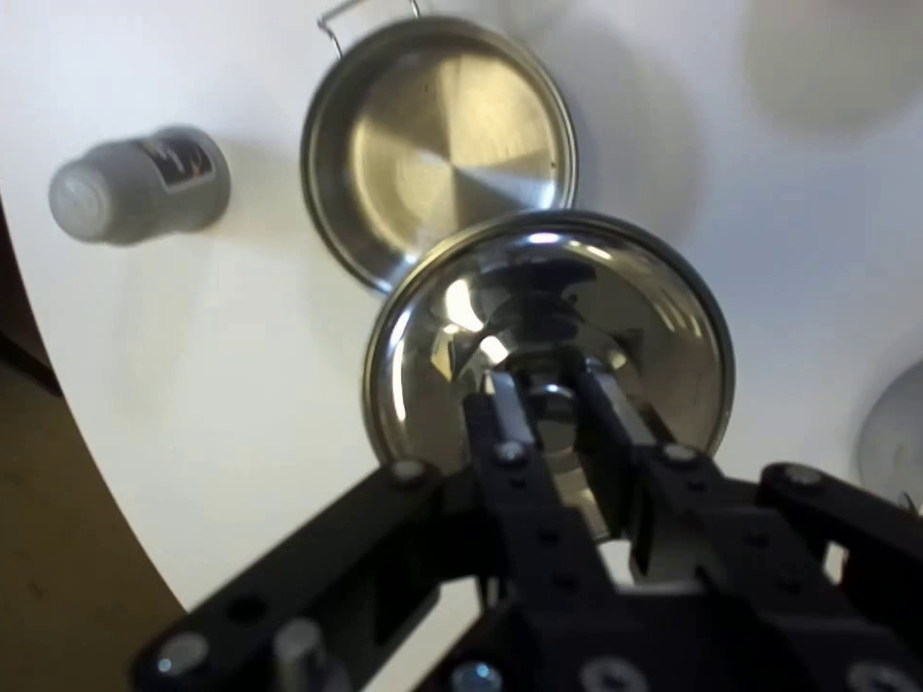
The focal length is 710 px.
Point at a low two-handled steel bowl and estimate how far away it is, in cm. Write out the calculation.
Position in the image: (438, 144)
Edge pixels: (302, 177), (540, 64)
Apparent size = sqrt((540 - 302)**2 + (177 - 64)**2) = 263 px
Physical size ~ 9.4 cm
Depth = focal length * physical size / apparent size = 710 * 9.4 / 263 = 25.4 cm
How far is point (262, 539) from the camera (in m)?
0.37
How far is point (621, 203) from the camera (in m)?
0.27
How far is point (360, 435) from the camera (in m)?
0.34
